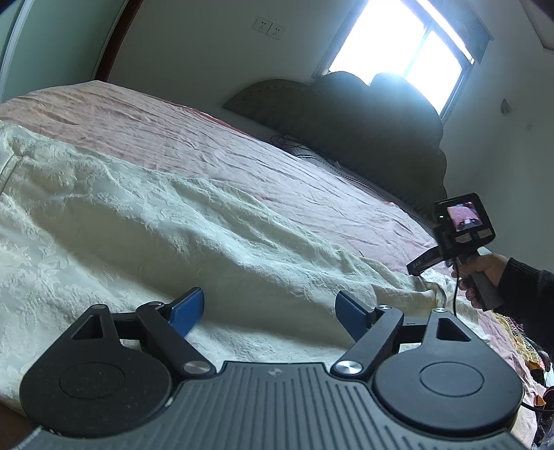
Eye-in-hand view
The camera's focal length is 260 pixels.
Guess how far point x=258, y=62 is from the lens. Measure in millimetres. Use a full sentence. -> Looking through the camera, point x=258, y=62 is about 1167 millimetres away.
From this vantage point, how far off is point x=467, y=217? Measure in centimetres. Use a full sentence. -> Seen from the camera, point x=467, y=217 lies at a depth of 32.8 centimetres.
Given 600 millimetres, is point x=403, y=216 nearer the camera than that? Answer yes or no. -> No.
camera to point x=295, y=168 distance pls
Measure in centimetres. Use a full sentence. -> The z-distance from the camera to point x=295, y=168 is 54.8 centimetres.
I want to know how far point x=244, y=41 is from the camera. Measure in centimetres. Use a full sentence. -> Seen from the camera, point x=244, y=41 lies at a depth of 108.7 centimetres.
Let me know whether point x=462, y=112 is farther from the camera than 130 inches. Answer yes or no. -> No.
